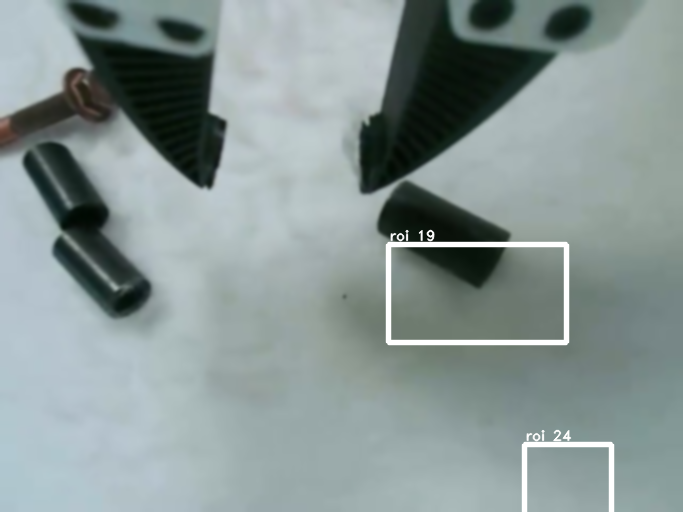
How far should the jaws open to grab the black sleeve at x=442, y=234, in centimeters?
1.7 centimetres.
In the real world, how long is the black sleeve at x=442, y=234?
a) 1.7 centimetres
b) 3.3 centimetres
b)
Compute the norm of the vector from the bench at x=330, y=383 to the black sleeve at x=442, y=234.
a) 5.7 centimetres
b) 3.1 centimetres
a)
